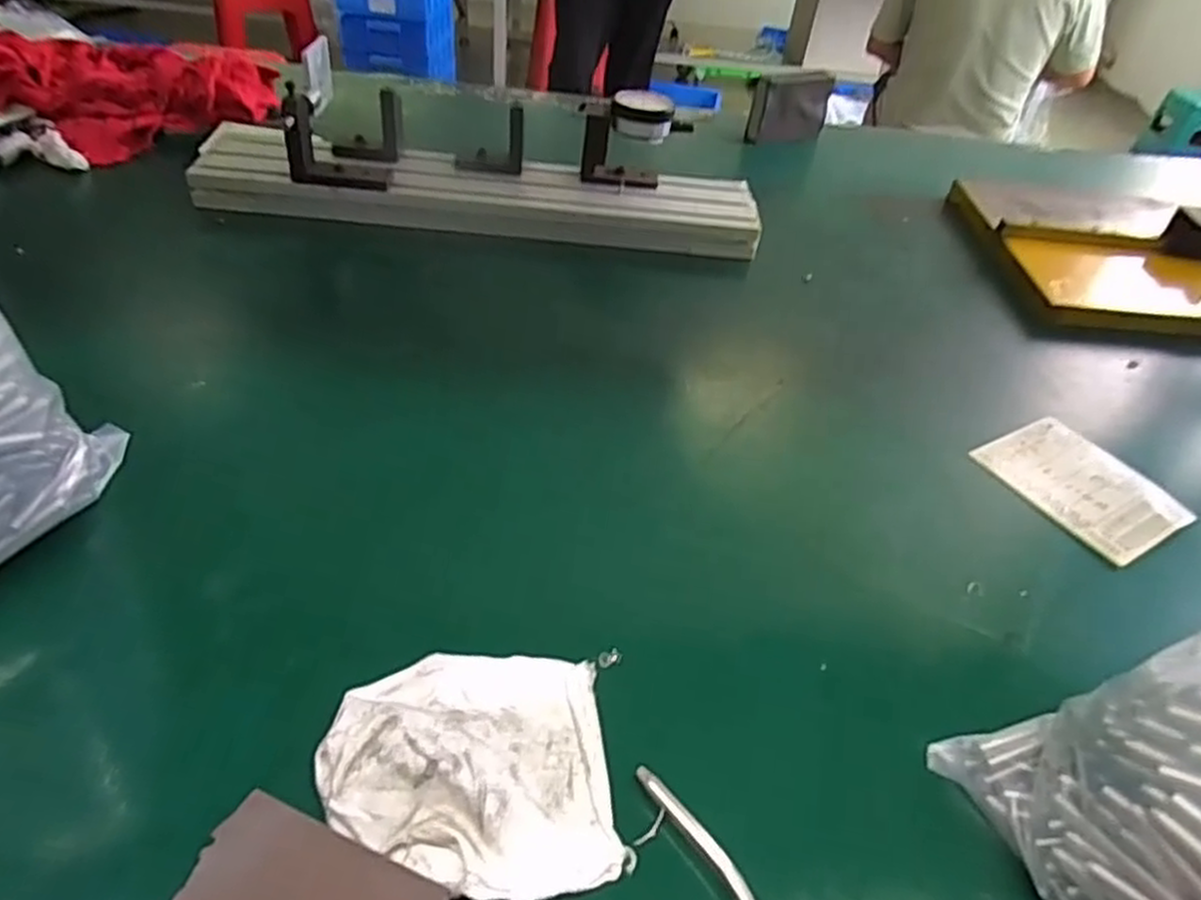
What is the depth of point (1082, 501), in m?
0.481
